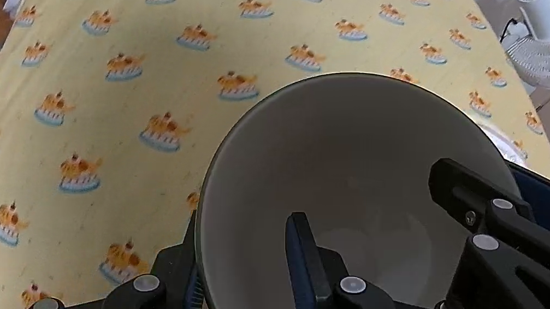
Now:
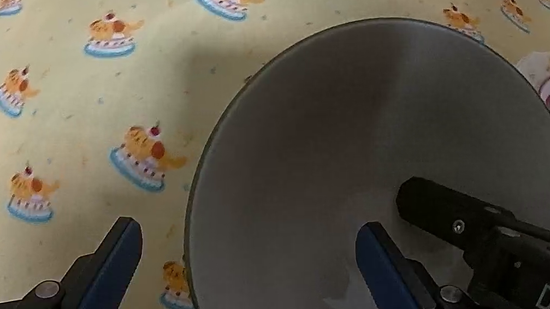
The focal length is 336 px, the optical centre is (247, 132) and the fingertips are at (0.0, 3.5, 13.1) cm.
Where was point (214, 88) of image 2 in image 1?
[167, 209]
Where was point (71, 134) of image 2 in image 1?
[64, 255]
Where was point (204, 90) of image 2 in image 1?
[159, 211]
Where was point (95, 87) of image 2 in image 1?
[75, 216]
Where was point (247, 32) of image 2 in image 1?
[183, 159]
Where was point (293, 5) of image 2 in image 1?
[214, 131]
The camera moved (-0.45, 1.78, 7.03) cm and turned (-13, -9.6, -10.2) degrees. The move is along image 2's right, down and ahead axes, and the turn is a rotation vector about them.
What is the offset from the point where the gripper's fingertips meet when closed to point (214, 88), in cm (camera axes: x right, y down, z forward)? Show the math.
Same point in image 1: (167, 209)
Lens distortion: too large to triangulate
Depth by eye ≈ 19.7 cm
Right of the camera = (x - centre x) · depth / focal length = (214 - 247) · 19.7 / 336 = -1.9 cm
Down from the camera = (y - centre y) · depth / focal length = (88 - 132) · 19.7 / 336 = -2.6 cm
Offset = (right, down, depth) - fingertips = (-1.9, -2.6, 19.7) - (0.0, 3.5, 13.1) = (-1.9, -6.1, 6.6) cm
Between the fingers? no
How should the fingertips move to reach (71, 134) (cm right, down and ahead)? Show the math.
Same point in image 1: (64, 255)
Lens distortion: too large to triangulate
Depth by eye ≈ 18.8 cm
Right of the camera ≈ -10.8 cm
Down from the camera ≈ 0.1 cm
Offset = (right, down, depth) - fingertips = (-10.8, 0.1, 18.8) - (0.0, 3.5, 13.1) = (-10.8, -3.4, 5.7) cm
Between the fingers? no
